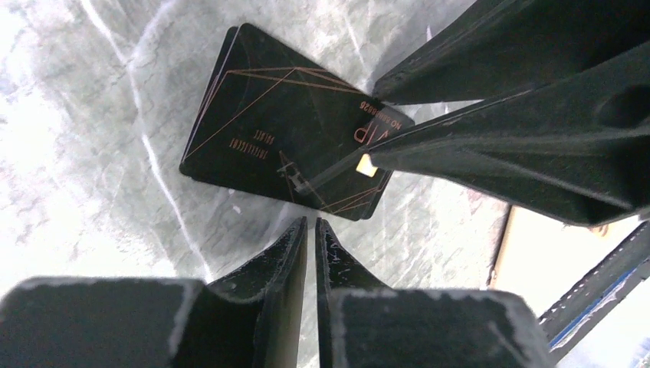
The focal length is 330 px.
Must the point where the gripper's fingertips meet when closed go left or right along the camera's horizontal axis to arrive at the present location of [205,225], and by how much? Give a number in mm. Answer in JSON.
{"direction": "left", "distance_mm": 41}

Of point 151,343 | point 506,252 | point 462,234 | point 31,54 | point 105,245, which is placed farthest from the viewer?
point 506,252

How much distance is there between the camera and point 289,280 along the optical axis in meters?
0.085

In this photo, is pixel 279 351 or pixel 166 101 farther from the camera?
pixel 166 101

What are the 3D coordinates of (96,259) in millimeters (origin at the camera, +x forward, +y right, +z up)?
(118, -82, -27)

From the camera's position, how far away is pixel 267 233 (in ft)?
0.480

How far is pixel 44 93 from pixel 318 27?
0.089 m

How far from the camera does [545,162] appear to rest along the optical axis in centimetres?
9.7

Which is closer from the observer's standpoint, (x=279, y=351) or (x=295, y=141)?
(x=279, y=351)

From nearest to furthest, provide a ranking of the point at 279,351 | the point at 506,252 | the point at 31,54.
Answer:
1. the point at 279,351
2. the point at 31,54
3. the point at 506,252

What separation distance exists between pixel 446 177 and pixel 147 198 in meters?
0.110

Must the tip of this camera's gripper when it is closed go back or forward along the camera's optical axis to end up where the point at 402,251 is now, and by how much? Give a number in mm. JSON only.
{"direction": "forward", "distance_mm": 44}

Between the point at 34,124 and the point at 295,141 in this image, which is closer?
the point at 34,124

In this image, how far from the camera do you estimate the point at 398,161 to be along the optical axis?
0.399ft

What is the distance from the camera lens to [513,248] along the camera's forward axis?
0.246m

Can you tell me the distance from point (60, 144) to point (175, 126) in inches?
1.31

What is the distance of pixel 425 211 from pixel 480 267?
0.292ft

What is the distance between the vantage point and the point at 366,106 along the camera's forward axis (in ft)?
0.460

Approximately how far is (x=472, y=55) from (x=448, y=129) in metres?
0.030

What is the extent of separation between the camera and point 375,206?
0.166 metres

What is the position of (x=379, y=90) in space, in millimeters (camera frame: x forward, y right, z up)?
(136, 23, 39)

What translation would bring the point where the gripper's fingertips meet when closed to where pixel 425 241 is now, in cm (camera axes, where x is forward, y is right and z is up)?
(4.9, 6.7, -1.6)

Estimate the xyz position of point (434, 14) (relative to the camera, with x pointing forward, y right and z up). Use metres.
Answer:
(0.142, 0.048, 0.074)

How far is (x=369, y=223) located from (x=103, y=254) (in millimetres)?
116

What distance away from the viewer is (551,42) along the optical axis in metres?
0.100

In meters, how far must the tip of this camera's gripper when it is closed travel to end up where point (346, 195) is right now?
0.022

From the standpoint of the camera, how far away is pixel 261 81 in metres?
0.118
